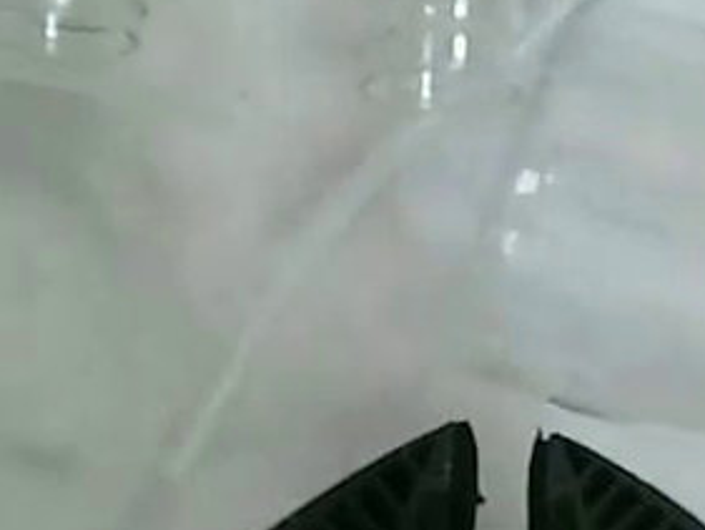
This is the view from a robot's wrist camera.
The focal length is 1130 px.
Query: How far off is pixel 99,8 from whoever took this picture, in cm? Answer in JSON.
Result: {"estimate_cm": 14.6}
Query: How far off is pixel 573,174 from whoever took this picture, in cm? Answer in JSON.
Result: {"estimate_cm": 13.4}
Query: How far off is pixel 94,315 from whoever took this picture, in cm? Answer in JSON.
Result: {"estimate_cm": 14.3}
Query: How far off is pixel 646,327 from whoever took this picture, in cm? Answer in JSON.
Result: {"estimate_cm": 13.1}
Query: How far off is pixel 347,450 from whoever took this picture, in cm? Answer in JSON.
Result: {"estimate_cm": 13.6}
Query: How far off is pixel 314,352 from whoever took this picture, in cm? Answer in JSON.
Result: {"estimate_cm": 13.8}
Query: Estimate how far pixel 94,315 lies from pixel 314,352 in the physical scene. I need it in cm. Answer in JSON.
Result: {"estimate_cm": 2.7}
